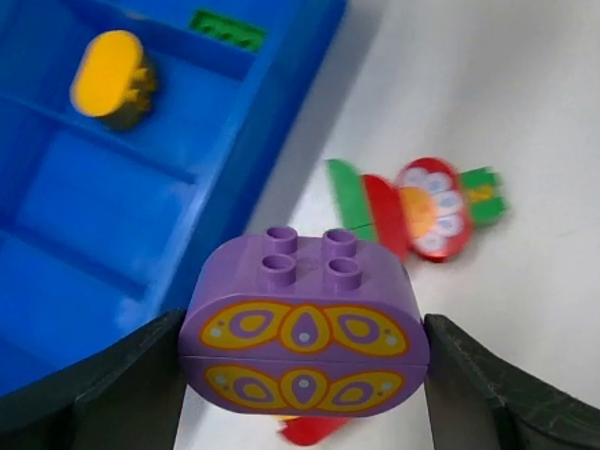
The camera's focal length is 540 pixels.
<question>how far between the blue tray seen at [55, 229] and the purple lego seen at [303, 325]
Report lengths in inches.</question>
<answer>About 13.1 inches.</answer>
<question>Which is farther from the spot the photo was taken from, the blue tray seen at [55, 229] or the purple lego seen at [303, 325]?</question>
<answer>The blue tray, by depth.</answer>
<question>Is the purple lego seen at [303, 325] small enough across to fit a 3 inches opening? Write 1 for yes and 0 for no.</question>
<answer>1</answer>
